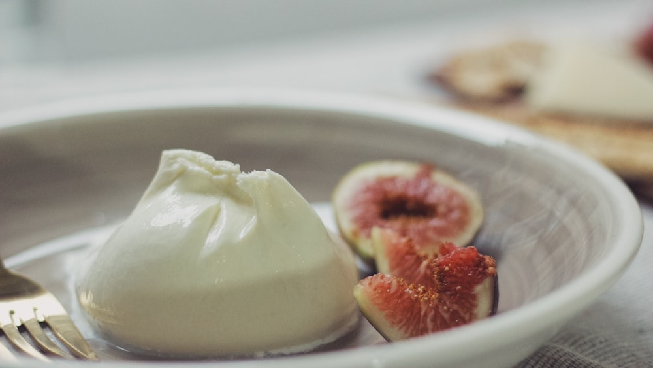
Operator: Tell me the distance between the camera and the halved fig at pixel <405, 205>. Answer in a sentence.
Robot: The halved fig at pixel <405, 205> is at a depth of 35.2 cm.
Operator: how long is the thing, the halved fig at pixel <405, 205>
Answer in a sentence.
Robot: End to end, the halved fig at pixel <405, 205> spans about 5.1 cm.
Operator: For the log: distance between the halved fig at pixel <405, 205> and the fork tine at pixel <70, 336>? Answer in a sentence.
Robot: The 3D distance between the halved fig at pixel <405, 205> and the fork tine at pixel <70, 336> comes to 14.1 cm.
